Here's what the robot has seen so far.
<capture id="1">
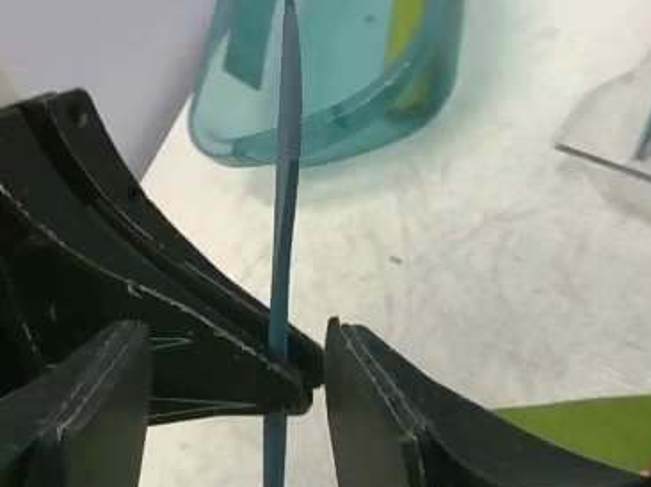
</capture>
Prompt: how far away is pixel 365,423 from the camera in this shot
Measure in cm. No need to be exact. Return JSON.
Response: {"estimate_cm": 11}

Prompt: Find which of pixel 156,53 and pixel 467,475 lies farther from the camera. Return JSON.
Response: {"estimate": "pixel 156,53"}

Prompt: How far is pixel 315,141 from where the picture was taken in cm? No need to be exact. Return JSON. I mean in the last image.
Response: {"estimate_cm": 52}

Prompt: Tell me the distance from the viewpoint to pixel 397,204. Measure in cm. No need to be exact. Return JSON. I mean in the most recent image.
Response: {"estimate_cm": 54}

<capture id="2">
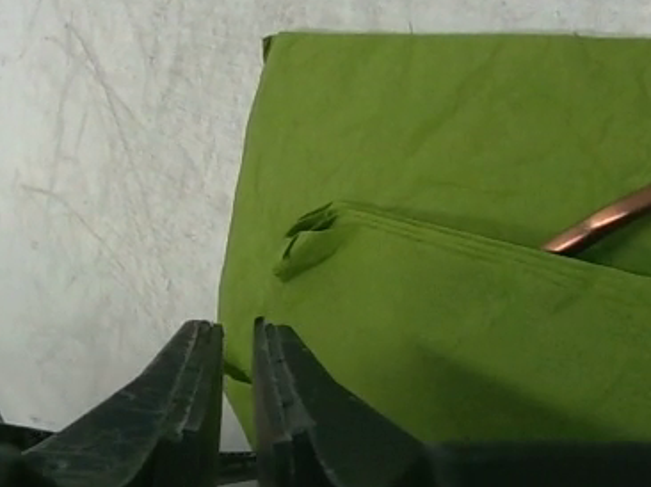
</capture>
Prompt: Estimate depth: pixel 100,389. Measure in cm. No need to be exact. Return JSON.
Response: {"estimate_cm": 34}

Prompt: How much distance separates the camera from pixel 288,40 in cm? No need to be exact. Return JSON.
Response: {"estimate_cm": 22}

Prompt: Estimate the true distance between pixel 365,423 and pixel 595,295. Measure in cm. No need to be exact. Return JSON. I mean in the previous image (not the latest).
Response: {"estimate_cm": 34}

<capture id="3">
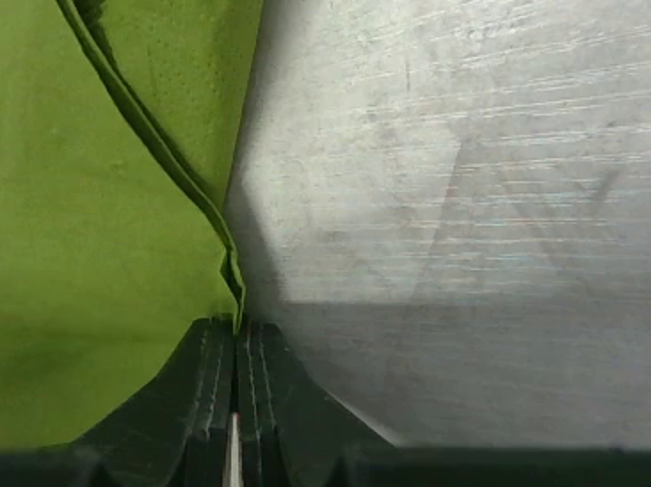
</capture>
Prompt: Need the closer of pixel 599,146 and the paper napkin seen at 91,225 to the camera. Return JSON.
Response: {"estimate": "pixel 599,146"}

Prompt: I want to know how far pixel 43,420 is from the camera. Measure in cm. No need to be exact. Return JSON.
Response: {"estimate_cm": 19}

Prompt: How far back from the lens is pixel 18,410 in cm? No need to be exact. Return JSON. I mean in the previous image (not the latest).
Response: {"estimate_cm": 43}

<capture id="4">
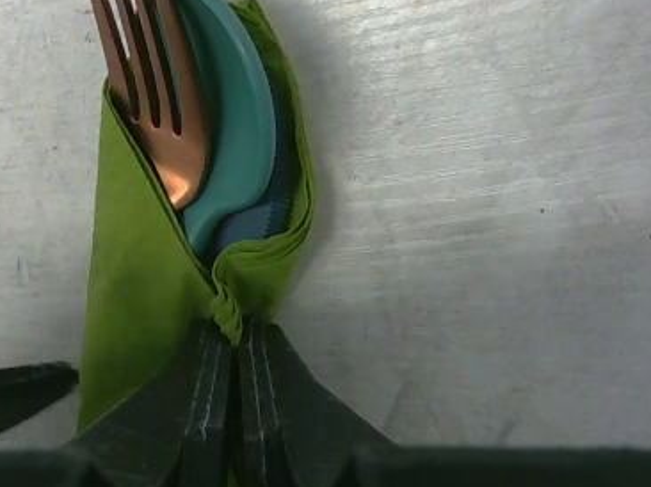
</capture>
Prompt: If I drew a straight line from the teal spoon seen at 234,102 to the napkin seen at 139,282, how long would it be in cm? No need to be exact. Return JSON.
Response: {"estimate_cm": 4}

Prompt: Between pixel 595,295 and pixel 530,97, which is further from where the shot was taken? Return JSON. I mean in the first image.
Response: {"estimate": "pixel 530,97"}

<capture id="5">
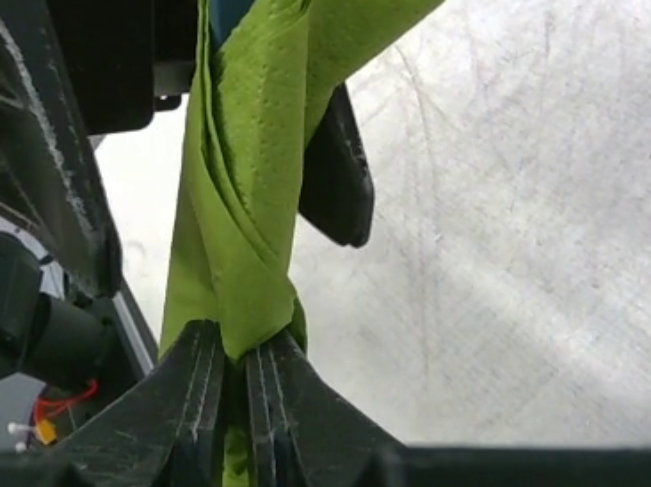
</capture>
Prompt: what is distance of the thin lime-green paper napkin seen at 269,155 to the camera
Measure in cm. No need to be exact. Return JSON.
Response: {"estimate_cm": 12}

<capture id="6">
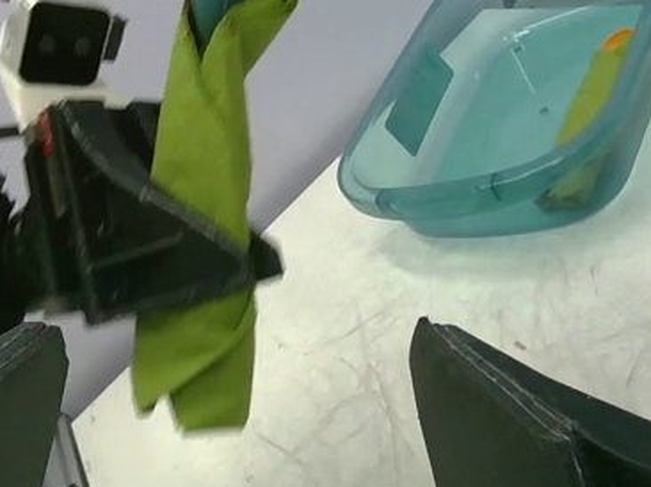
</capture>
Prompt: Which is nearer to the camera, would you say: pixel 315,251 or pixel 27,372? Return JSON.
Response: {"estimate": "pixel 27,372"}

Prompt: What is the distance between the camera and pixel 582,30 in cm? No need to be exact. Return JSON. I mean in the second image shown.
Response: {"estimate_cm": 15}

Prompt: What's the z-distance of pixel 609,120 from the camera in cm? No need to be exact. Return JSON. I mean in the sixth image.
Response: {"estimate_cm": 48}

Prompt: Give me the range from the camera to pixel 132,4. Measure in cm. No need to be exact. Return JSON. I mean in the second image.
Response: {"estimate_cm": 31}

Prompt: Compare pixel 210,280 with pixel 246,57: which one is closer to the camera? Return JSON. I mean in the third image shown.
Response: {"estimate": "pixel 246,57"}

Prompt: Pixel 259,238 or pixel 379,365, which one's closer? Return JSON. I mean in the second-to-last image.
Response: {"estimate": "pixel 259,238"}

